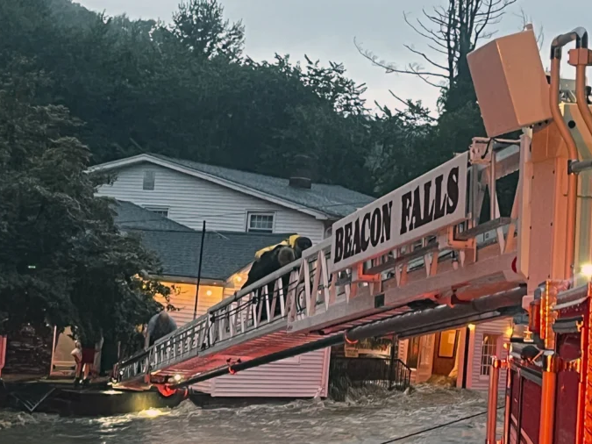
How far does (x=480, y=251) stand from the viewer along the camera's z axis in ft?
16.9

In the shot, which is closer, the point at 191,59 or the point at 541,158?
the point at 541,158

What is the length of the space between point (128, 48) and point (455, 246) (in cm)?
4457

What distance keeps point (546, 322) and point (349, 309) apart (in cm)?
527

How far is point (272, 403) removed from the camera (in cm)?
2103

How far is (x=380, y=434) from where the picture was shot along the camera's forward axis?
1698cm

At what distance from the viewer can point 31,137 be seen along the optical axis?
17192mm

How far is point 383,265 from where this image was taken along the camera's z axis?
6539mm

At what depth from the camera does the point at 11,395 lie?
17159 millimetres

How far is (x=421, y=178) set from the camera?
17.7 feet

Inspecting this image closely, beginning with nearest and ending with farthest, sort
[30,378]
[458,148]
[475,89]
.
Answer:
[475,89], [30,378], [458,148]

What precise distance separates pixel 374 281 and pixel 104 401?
11.9 metres

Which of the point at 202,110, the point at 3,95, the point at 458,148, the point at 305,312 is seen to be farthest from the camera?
the point at 202,110

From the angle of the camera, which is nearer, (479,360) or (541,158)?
(541,158)

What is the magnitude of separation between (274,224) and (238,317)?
13730mm

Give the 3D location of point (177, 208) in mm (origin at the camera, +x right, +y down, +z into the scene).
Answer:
(-3572, -410, 27153)

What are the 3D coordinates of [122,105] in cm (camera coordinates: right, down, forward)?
(-868, -581, 4495)

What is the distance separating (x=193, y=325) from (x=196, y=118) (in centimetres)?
3559

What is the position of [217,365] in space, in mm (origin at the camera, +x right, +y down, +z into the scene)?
(-1135, 2086, 13096)

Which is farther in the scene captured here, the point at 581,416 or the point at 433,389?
the point at 433,389

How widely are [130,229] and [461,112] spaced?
17.5 metres

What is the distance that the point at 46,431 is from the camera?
1579cm

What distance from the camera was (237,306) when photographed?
1107cm
